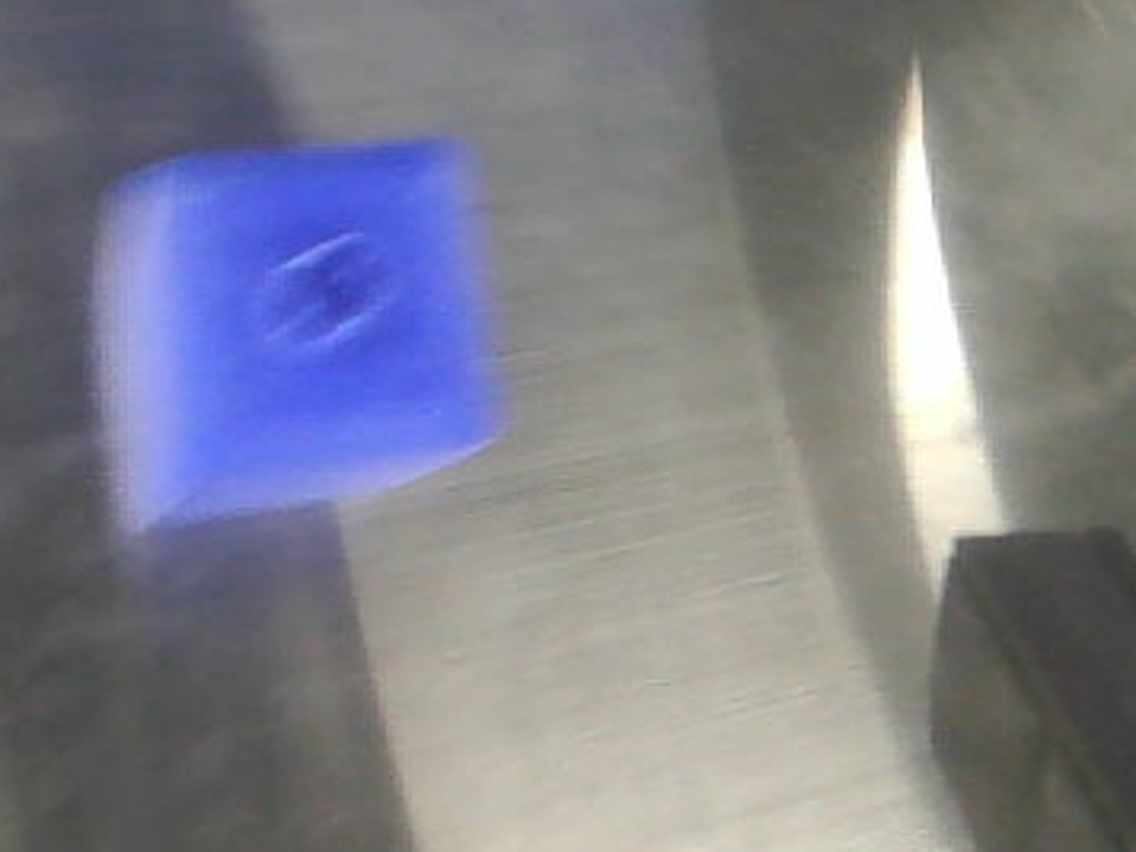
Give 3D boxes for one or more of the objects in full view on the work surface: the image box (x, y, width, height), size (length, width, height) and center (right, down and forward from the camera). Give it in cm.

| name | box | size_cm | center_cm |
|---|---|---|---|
| blue cube | [99, 140, 399, 390] | [4.8, 4.5, 6.6] | [-4.5, -0.9, 23.0] |

